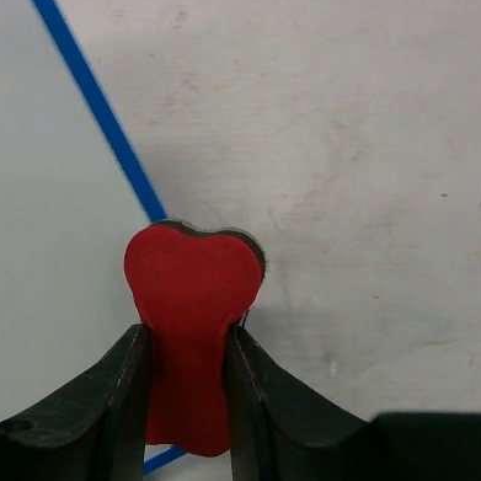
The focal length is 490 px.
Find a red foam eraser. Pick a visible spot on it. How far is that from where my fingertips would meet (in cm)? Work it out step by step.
Where the fingertips would meet: pixel (179, 330), depth ≈ 14.9 cm
Red foam eraser: pixel (196, 279), depth ≈ 13.3 cm
Ahead = object depth - fingertip depth = 13.3 - 14.9 = -1.6 cm
Right of the fingertips ≈ 0.5 cm
Down from the fingertips ≈ -1.6 cm
Distance = sqrt(ahead^2 + right^2 + down^2) = sqrt((-1.6)^2 + 0.5^2 + (-1.6)^2) = 2.3 cm
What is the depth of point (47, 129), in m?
0.14
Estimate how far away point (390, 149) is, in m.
0.22
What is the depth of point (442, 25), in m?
0.24
